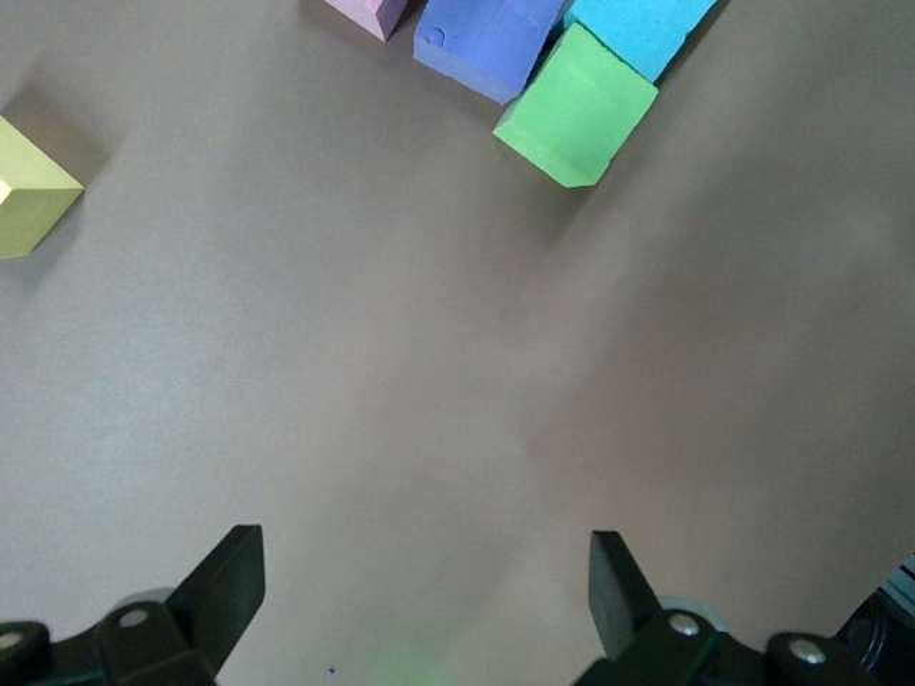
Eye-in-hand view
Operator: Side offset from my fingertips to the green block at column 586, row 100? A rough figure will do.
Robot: right 8cm
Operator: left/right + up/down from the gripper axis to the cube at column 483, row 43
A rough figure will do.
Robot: right 2cm; up 21cm
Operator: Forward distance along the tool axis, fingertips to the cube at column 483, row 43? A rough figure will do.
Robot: 14cm
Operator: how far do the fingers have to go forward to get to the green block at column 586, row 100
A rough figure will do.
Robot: 15cm
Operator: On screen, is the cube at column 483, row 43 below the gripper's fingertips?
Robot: no
